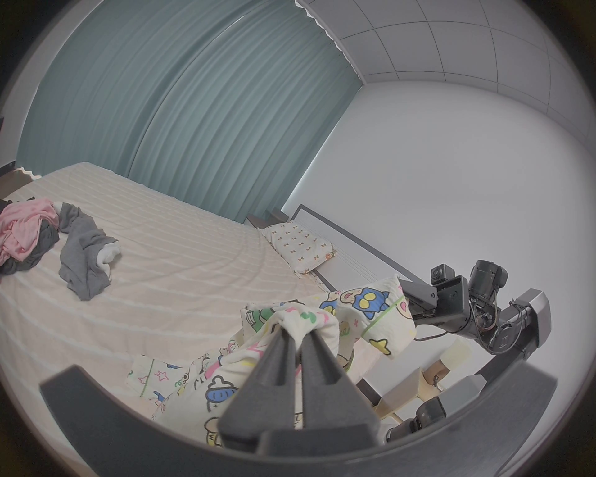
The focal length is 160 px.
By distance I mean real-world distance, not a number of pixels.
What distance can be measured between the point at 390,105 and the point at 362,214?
1.367 meters

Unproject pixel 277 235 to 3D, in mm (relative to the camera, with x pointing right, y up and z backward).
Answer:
(-170, 20, -1425)

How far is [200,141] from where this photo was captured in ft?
3.869

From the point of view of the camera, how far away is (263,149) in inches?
60.65

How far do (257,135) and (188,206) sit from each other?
0.960m

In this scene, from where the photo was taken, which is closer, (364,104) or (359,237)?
(359,237)

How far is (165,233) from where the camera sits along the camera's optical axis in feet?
2.057

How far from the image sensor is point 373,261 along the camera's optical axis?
107.5 cm

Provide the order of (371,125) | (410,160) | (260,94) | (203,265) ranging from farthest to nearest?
(371,125) > (260,94) > (410,160) > (203,265)

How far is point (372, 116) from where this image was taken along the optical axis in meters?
1.421

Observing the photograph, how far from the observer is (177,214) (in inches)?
34.03

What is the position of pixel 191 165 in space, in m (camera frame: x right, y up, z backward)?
(-0.961, 0.664, -1.241)

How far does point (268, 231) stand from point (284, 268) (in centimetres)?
49.9

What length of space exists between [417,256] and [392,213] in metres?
0.368

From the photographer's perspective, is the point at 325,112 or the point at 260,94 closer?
the point at 260,94

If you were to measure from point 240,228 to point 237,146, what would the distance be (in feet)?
2.655

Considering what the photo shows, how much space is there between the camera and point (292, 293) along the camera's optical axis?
843 mm

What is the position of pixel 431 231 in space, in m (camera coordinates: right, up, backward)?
(0.877, 0.041, -0.858)

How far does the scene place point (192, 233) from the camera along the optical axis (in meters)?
0.788

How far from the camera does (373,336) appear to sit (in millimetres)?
116

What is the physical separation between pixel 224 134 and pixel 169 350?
1.619 meters

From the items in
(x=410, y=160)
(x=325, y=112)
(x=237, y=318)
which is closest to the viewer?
(x=237, y=318)
